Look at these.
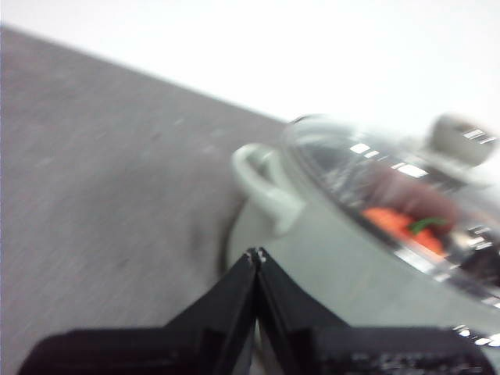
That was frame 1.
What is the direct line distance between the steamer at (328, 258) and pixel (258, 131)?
52.1 cm
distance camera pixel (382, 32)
75.2 cm
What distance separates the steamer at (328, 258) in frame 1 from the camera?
20.9 cm
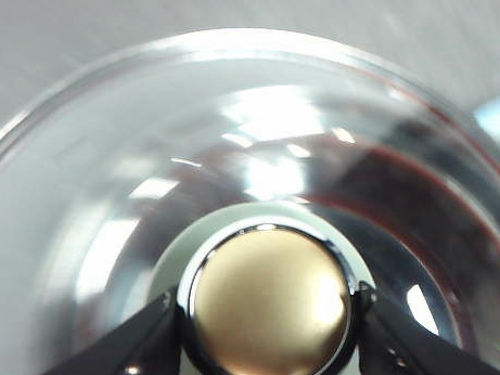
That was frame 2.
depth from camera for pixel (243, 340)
11.0 cm
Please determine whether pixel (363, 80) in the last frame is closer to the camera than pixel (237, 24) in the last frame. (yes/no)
Yes
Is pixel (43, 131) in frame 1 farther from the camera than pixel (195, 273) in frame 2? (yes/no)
Yes
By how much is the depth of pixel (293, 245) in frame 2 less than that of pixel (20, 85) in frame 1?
38.0 cm
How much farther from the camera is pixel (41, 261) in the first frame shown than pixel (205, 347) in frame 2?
15.3 cm
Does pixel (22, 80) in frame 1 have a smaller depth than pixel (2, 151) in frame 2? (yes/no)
No
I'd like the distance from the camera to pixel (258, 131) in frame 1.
70.5 cm
